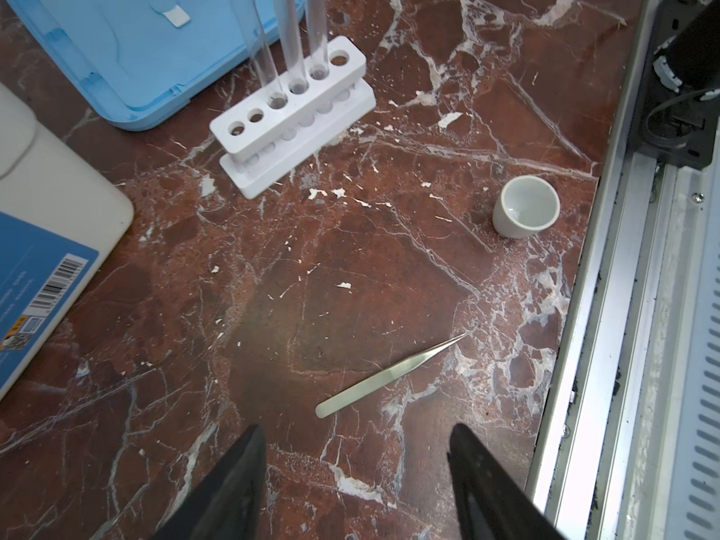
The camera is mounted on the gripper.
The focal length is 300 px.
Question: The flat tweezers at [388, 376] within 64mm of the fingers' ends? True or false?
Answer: false

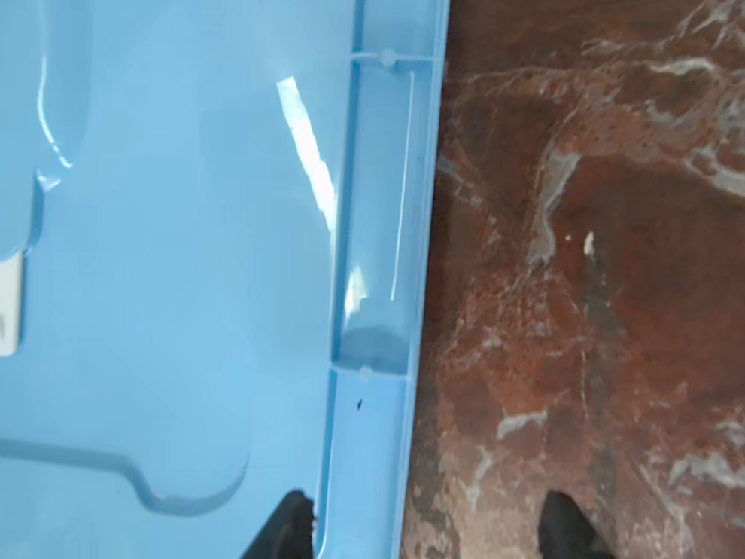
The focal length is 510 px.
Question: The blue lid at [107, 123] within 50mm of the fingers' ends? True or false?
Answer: false

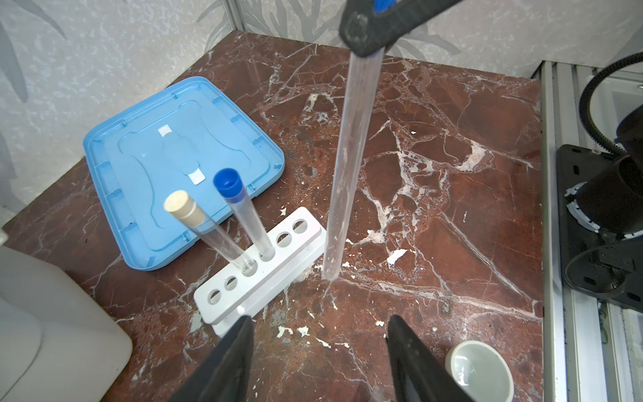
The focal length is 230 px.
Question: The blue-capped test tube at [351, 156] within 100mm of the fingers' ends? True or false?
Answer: true

